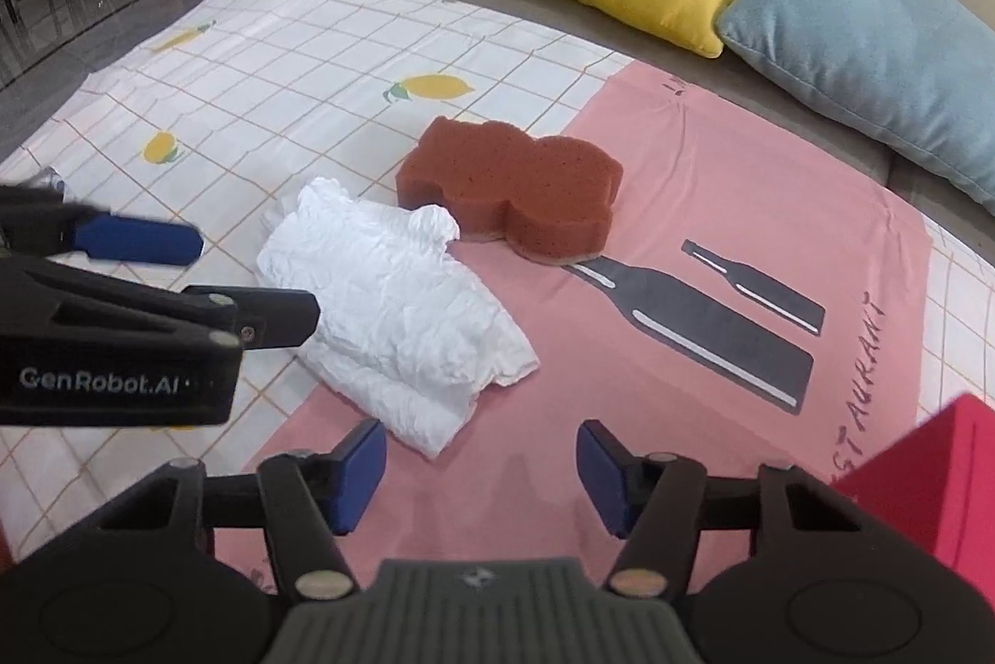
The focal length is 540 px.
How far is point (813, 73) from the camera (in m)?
0.384
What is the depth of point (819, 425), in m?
0.241
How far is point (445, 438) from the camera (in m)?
0.221
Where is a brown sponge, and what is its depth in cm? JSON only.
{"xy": [545, 194], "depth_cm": 28.4}
